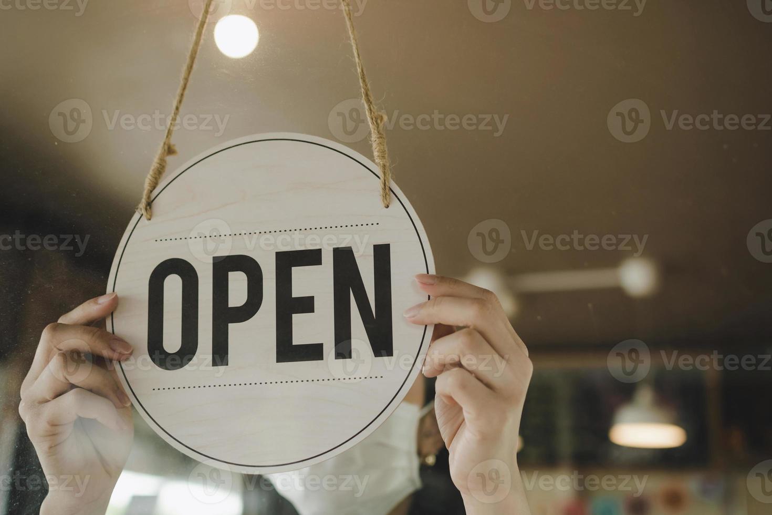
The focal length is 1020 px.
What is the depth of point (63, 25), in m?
0.717
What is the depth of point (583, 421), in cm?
59.9
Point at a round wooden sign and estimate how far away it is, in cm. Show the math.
Location: (270, 302)
Edge pixels: (221, 467), (321, 138)
Span in the image = sqrt((321 - 221)^2 + (467 - 138)^2) = 344 px
True span: about 20.0 cm
Depth = focal length * true span / span in the image = 1020 * 20.0 / 344 = 59.3 cm
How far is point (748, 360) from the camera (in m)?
0.603
